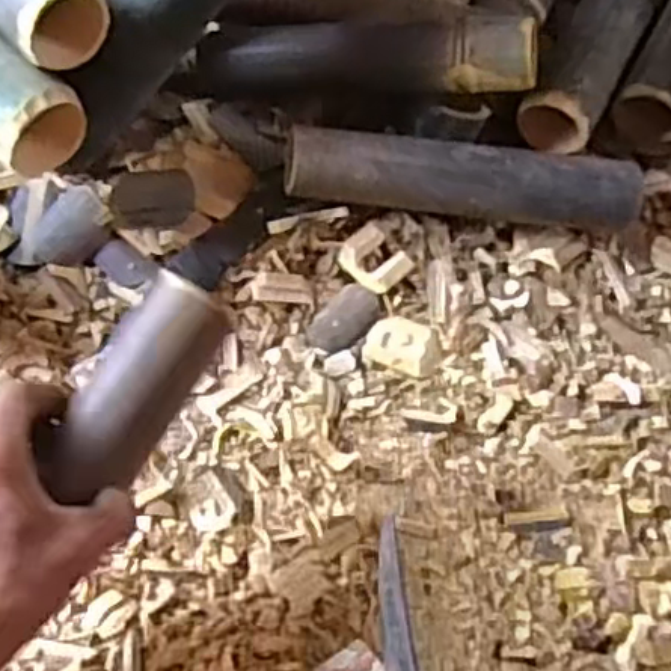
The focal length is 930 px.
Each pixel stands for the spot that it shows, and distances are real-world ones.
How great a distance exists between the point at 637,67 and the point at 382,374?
335mm

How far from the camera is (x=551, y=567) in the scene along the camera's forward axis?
647 millimetres

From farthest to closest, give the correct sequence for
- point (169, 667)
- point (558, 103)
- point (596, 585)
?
point (558, 103) > point (596, 585) > point (169, 667)

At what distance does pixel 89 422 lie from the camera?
1.660ft

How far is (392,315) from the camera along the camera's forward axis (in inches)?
27.45

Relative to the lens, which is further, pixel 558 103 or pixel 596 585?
pixel 558 103

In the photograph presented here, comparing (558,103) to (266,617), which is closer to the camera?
(266,617)

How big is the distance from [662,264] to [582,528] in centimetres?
22.7

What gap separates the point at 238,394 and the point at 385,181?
189 mm

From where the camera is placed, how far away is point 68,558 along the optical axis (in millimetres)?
464

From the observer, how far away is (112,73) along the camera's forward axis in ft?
2.252

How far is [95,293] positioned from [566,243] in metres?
0.367

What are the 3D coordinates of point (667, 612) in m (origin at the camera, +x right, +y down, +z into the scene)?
(0.214, 0.177, 0.641)

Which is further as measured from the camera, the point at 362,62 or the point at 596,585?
the point at 362,62

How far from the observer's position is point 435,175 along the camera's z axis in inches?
27.07

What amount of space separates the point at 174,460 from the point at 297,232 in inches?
7.62

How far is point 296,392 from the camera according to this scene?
670mm

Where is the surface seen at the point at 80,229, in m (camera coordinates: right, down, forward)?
(-0.190, -0.079, 0.682)

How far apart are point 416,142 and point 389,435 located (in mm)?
215

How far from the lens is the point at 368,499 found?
0.648 m

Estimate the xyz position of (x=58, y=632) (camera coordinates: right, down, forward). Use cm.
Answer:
(-17.0, 17.9, 58.3)

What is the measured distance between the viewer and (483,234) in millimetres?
734

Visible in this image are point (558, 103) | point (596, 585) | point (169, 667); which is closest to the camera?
point (169, 667)
